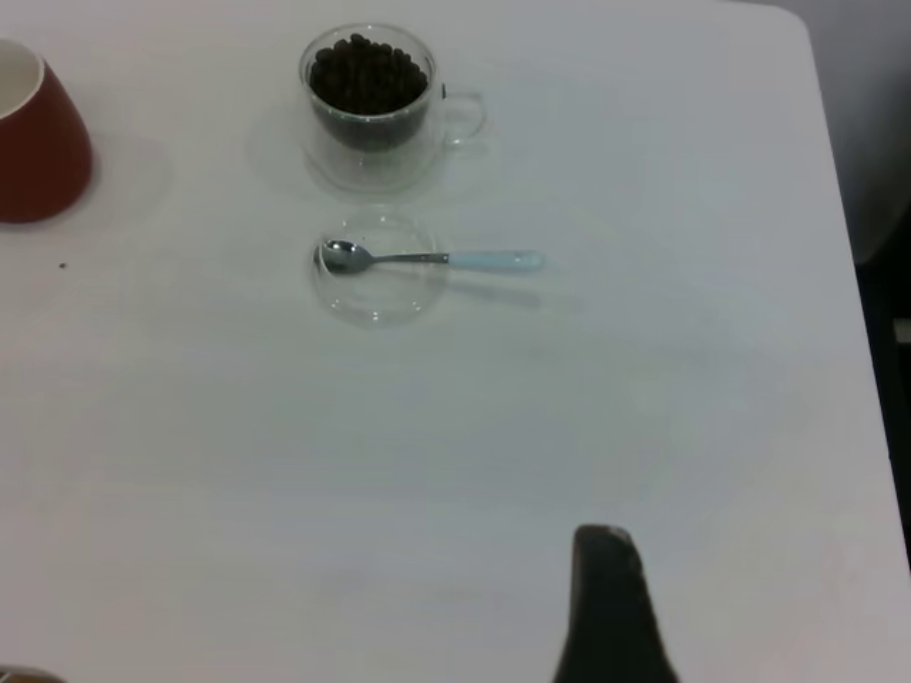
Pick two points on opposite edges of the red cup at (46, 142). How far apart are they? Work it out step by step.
Actual size ≈ 9.9 cm
Endpoints: (46, 63), (46, 218)
Size in pixels = 218 - 63 = 155 px
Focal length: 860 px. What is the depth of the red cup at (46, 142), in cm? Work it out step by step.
Distance = focal length * actual size / size in pixels = 860 * 9.9 / 155 = 54.9 cm
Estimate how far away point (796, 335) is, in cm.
54.8
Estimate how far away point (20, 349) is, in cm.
51.6
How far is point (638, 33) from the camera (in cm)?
67.8
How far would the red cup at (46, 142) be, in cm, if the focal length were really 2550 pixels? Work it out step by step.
Distance = focal length * actual size / size in pixels = 2550 * 9.9 / 155 = 162.9 cm
